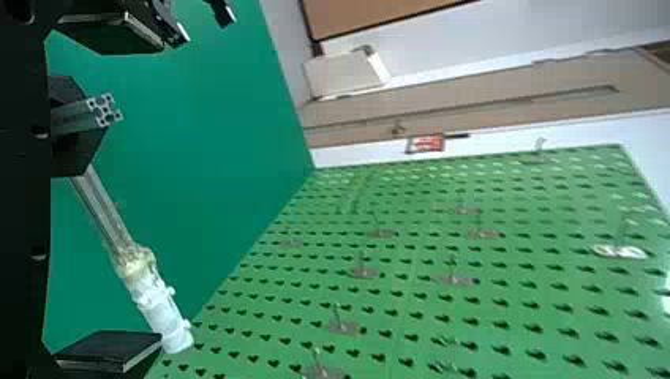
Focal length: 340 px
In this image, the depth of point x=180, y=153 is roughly eighty-two centimetres.
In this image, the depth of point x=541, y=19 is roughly two hundred forty-five centimetres.
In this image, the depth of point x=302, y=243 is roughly ninety-seven centimetres.
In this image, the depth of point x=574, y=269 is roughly sixty-six centimetres.
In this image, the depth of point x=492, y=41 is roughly two hundred sixty-three centimetres.
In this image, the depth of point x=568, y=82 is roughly one hundred eighty-five centimetres.
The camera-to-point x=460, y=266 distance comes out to seventy-four centimetres.
